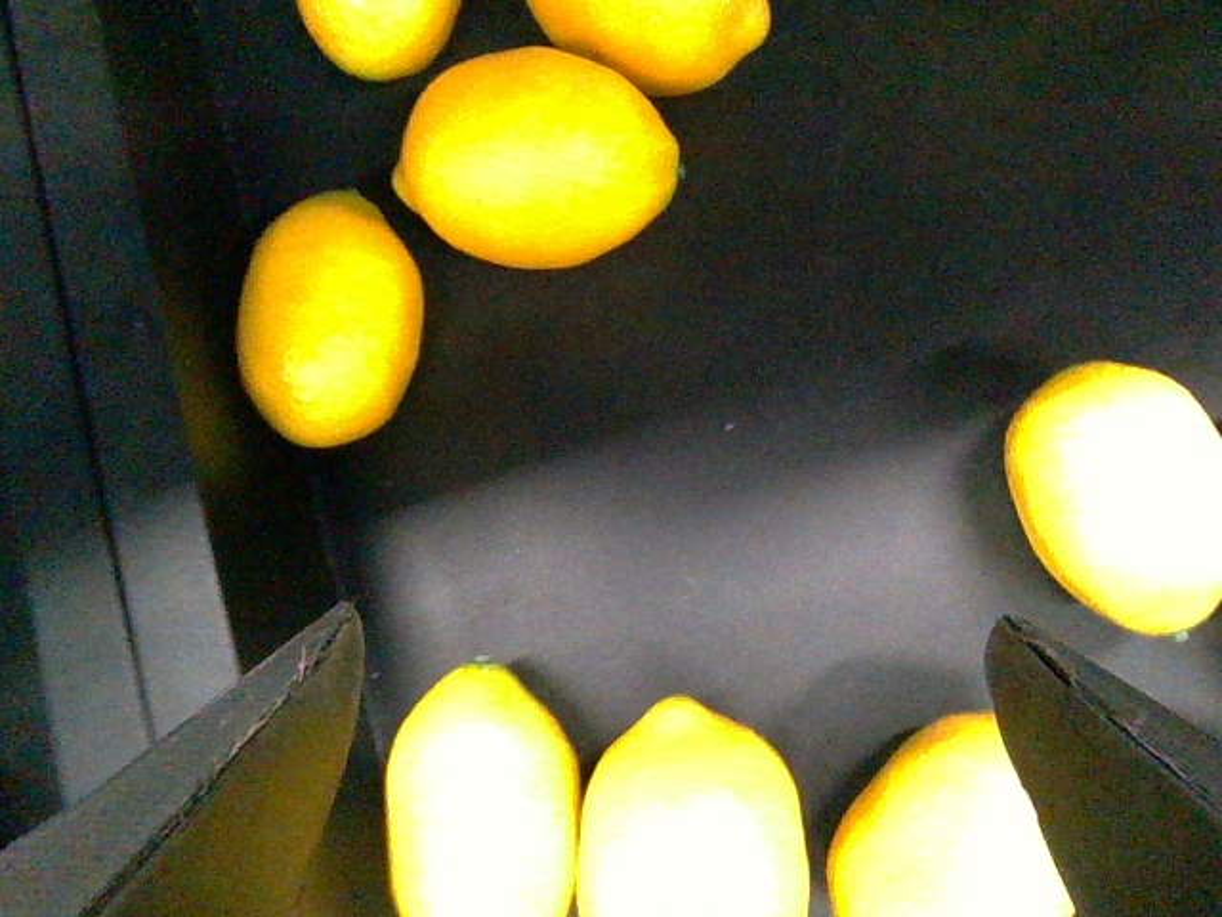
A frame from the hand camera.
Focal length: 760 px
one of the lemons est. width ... 8.5 cm
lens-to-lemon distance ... 19.0 cm
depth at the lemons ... 22.2 cm
